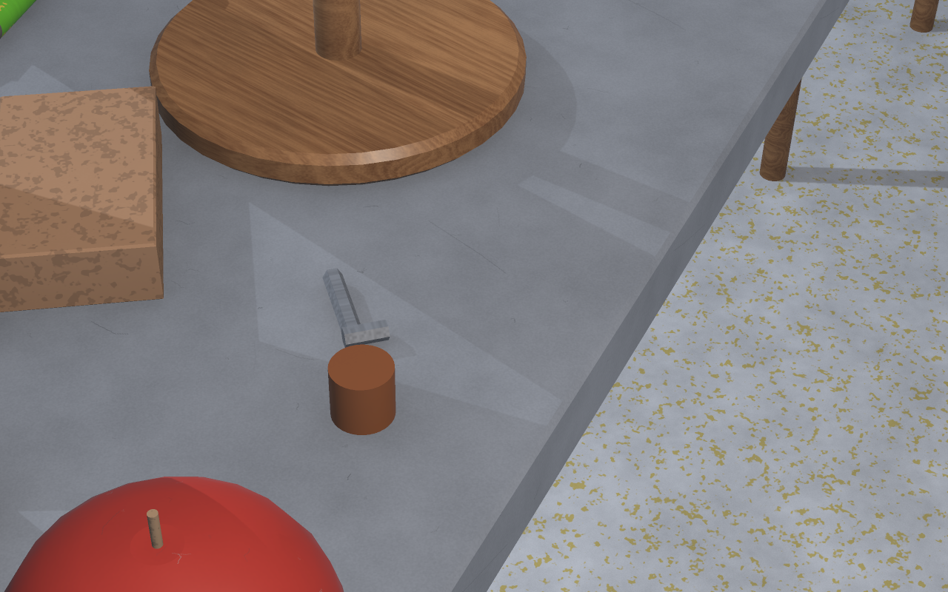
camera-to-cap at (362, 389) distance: 49.1 cm
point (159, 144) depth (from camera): 59.9 cm
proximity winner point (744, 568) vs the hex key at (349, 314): The hex key at (349, 314)
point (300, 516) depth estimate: 47.9 cm
